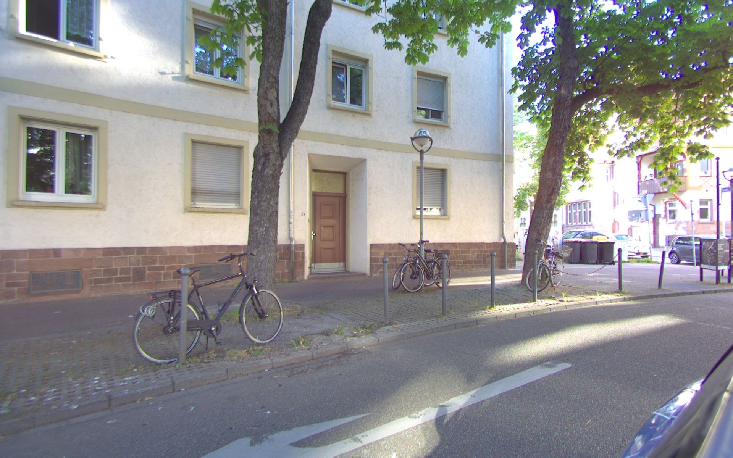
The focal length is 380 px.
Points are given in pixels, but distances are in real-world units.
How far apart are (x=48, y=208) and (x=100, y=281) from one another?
5.35 ft

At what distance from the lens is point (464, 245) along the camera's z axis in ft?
42.3

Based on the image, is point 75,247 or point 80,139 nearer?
point 75,247

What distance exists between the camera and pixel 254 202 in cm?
621

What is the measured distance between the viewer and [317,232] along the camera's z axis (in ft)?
37.6

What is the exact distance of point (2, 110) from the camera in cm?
691

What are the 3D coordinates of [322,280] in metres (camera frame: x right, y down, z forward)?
(-1.07, 1.45, 10.24)

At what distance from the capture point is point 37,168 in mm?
10947

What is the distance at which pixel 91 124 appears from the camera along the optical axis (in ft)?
25.3

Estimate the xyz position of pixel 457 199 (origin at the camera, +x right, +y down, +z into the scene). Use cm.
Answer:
(329, -82, 1292)

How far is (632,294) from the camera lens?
8598mm

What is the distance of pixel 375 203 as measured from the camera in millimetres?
11575

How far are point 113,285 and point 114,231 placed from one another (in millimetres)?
1098

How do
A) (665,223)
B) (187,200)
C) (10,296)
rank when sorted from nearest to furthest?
(10,296)
(187,200)
(665,223)

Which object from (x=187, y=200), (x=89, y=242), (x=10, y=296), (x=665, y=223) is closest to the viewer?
(x=10, y=296)

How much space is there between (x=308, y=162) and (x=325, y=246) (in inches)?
99.1

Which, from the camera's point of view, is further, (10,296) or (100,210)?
(100,210)

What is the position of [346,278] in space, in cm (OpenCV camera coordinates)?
(-44, 145, 1066)

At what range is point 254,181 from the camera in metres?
6.23

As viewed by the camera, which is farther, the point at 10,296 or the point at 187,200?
the point at 187,200

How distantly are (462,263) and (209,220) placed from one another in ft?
26.6

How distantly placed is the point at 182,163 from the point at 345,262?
17.7 ft

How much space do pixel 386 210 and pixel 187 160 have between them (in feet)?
18.9
